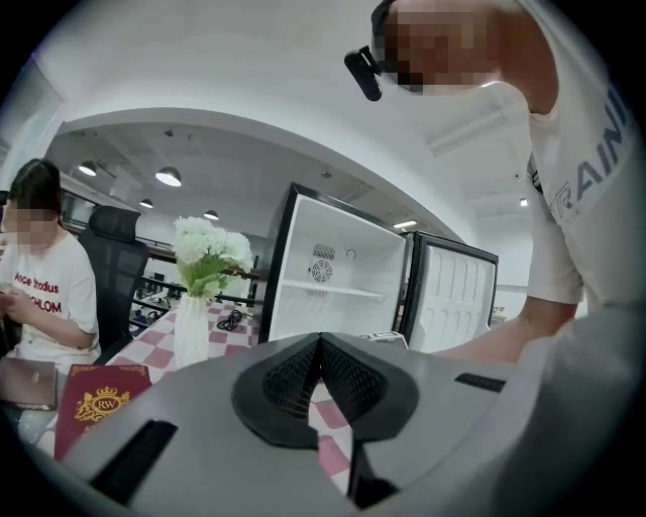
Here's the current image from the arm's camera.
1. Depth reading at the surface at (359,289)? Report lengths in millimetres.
Close to 598 millimetres.
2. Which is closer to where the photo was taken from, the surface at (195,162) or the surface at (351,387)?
The surface at (351,387) is closest.
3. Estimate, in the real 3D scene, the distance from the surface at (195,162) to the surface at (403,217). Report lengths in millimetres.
My estimate is 5470 millimetres.
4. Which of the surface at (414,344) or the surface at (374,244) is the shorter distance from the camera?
That's the surface at (414,344).
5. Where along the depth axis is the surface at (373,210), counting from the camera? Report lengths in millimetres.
It's about 3984 millimetres away.
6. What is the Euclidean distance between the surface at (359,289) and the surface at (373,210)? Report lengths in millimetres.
Straight line: 3928 millimetres.
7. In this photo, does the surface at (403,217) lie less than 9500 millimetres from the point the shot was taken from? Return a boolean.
True
